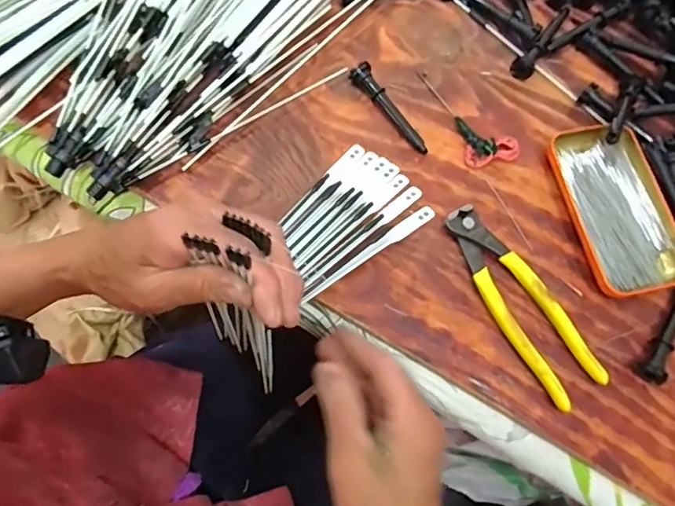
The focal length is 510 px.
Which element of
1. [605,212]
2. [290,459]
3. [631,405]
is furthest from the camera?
[290,459]

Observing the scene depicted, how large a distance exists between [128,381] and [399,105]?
1.256ft

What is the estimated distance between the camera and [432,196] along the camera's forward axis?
425 millimetres

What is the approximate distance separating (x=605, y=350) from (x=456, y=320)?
11.9 cm

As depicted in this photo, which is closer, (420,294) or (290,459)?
(420,294)

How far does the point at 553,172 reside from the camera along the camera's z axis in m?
0.44

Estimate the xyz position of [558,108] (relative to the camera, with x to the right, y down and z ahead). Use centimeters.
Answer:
(20.0, -13.1, 46.5)

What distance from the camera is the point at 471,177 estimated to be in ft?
1.43

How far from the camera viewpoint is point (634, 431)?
379 millimetres

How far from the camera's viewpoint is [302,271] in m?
0.38

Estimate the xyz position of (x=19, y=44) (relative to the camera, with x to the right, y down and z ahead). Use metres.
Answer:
(-0.245, -0.161, 0.394)

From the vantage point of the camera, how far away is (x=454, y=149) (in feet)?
1.45

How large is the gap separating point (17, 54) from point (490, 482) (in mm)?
862

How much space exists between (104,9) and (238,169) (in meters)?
0.17

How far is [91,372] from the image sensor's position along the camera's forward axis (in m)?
0.53

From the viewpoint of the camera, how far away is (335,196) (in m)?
0.40

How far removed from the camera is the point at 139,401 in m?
0.52

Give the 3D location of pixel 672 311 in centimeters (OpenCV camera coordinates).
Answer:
(26.5, 4.6, 40.5)

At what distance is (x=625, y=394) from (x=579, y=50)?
0.32m

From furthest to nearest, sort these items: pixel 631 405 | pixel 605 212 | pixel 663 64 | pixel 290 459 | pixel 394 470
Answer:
pixel 290 459
pixel 663 64
pixel 605 212
pixel 631 405
pixel 394 470

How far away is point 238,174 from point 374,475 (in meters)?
0.26

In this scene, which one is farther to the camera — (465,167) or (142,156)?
(465,167)

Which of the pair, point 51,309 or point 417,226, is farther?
point 51,309
